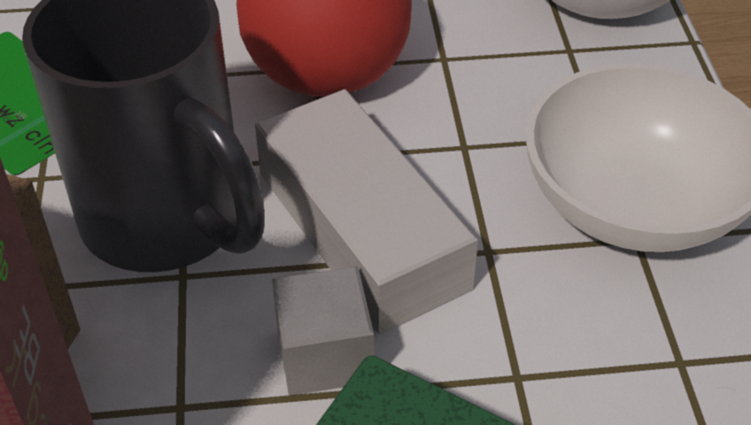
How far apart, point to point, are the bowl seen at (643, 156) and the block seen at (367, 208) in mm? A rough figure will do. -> 130
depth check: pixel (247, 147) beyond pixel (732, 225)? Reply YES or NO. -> YES
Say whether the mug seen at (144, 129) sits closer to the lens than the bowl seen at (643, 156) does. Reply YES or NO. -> YES
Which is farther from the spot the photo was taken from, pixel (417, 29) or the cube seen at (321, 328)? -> pixel (417, 29)
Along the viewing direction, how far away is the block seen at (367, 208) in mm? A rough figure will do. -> 404
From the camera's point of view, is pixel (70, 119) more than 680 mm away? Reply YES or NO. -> NO
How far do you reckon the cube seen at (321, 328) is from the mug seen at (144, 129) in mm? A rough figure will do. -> 89
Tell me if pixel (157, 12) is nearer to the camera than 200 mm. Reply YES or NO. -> NO
